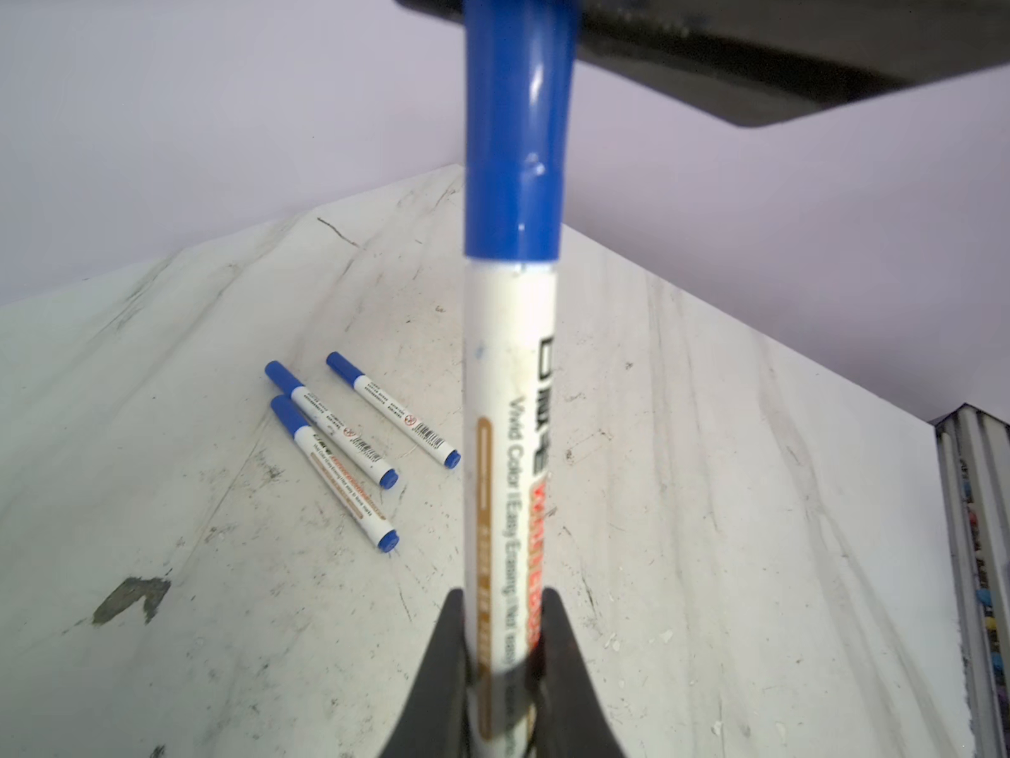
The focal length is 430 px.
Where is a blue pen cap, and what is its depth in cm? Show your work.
Position in the image: (518, 33)
Edge pixels: (467, 130), (566, 130)
Apparent span = 566 − 467 = 99 px
Physical span ≈ 1.1 cm
Distance from the camera = focal length × physical span / apparent span = 430 × 1.1 / 99 = 4.8 cm
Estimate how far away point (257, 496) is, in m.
0.278
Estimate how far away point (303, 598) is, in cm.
24.5
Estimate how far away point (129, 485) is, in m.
0.266
